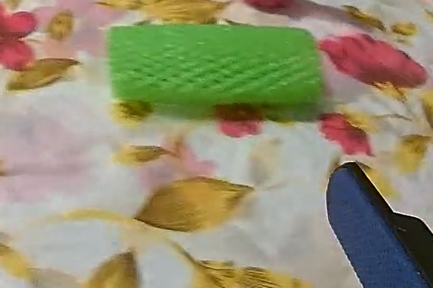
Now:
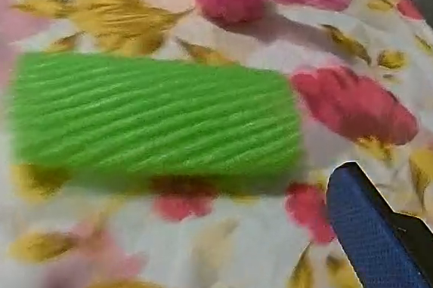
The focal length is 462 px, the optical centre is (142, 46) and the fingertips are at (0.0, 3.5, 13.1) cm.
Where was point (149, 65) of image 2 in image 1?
[206, 29]
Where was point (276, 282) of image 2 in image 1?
[316, 180]
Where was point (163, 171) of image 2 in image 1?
[223, 102]
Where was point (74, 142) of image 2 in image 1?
[157, 82]
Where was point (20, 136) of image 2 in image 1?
[114, 86]
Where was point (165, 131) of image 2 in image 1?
[222, 71]
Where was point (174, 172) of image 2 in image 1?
[231, 102]
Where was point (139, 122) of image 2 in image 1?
[203, 65]
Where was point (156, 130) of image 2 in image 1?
[216, 70]
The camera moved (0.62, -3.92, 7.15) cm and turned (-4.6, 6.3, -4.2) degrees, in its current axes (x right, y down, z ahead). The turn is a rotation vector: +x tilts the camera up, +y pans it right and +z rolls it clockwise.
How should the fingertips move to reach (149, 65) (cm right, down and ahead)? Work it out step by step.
In image 1: (206, 29)
Lens distortion: small
Corrected for the turn = (206, 29) rotated by (4.6, -6.3, 4.2) degrees = (157, -5)
Shift in y = -5 − 65 = -70 px
Pixels from centre = -5 − 46 = -51 px
Depth = (focal length × move down − pixels from centre × move ahead) ÷ shift = (462 × (-3.92) − (-51) × 7.15) ÷ (-70) = (-1811.04 − (-364.65)) ÷ (-70) = -1446.39 ÷ (-70) = 20.7 cm
Right of the camera = (x − centre x) × depth ÷ focal length = (149 − 142) × 20.7 ÷ 462 = 0.3 cm
Down from the camera = (y − centre y) × depth ÷ focal length = (65 − 46) × 20.7 ÷ 462 = 0.9 cm
Offset = (right, down, depth) − fingertips = (0.3, 0.9, 20.7) − (0.0, 3.5, 13.1) = (0.3, -2.6, 7.6) cm
If I closed now, would that point be between the fingertips? no
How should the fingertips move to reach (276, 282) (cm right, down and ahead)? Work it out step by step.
In image 1: (316, 180)
Lens distortion: too large to triangulate
Depth by eye ≈ 16.3 cm
Right of the camera ≈ 5.4 cm
Down from the camera ≈ 9.5 cm
Offset = (right, down, depth) − fingertips = (5.4, 9.5, 16.3) − (0.0, 3.5, 13.1) = (5.4, 6.0, 3.2) cm
If I closed now, would that point be between the fingertips? no
